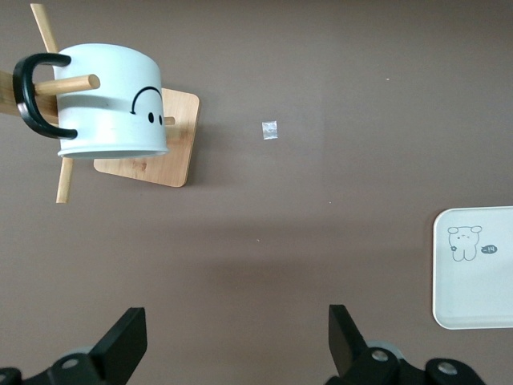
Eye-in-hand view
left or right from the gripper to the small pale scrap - Right
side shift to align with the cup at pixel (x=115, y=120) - 106 mm left
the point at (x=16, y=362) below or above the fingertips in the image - Below
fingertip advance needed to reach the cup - 95 mm
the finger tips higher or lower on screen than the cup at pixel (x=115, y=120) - Lower
